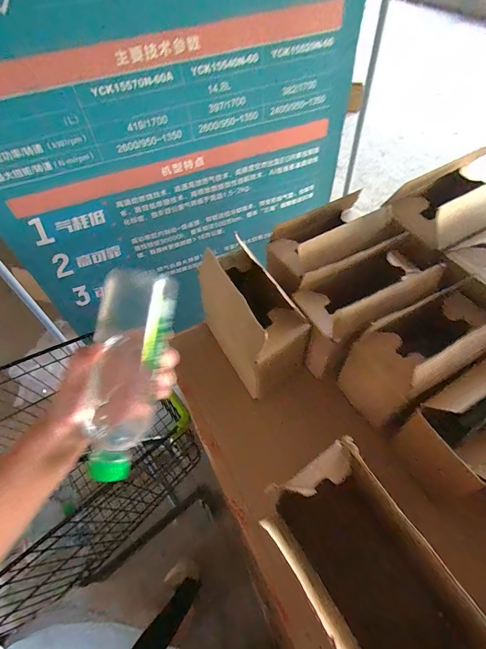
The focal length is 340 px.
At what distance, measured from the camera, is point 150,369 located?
332 millimetres

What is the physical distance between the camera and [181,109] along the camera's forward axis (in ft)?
2.072

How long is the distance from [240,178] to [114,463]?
66.7 cm

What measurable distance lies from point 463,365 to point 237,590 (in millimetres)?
915

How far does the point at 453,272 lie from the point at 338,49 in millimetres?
514

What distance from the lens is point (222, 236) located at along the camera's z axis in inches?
34.94

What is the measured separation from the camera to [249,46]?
24.01 inches

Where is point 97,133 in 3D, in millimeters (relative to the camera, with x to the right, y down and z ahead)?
(-267, -349, 619)

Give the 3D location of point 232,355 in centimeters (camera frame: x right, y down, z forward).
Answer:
(-1.9, 5.4, 58.7)

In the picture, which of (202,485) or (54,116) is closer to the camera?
(54,116)

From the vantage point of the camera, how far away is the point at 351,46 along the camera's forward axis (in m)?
0.669

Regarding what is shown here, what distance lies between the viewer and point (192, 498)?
1026mm

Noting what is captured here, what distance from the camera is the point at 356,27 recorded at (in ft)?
2.143

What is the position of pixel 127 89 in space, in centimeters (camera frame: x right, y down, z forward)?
(-20.0, -40.7, 58.6)

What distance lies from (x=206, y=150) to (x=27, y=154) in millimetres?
332

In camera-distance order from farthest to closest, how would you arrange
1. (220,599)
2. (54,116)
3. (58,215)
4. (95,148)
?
(220,599)
(58,215)
(95,148)
(54,116)

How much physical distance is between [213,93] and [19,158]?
1.231ft

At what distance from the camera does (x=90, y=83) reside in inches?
21.67

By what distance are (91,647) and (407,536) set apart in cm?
34.2

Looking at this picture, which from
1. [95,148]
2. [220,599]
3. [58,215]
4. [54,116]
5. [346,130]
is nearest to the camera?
[54,116]

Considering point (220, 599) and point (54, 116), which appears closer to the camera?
point (54, 116)

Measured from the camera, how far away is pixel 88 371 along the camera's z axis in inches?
12.28

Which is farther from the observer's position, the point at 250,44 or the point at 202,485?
the point at 202,485
